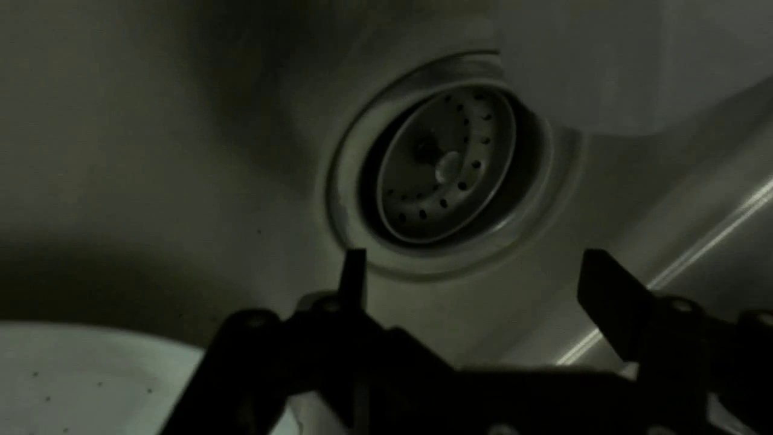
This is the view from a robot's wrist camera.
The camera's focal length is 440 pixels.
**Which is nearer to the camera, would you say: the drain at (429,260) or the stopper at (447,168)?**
stopper

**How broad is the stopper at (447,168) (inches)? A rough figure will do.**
3

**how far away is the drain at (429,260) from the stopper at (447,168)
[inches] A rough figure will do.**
2

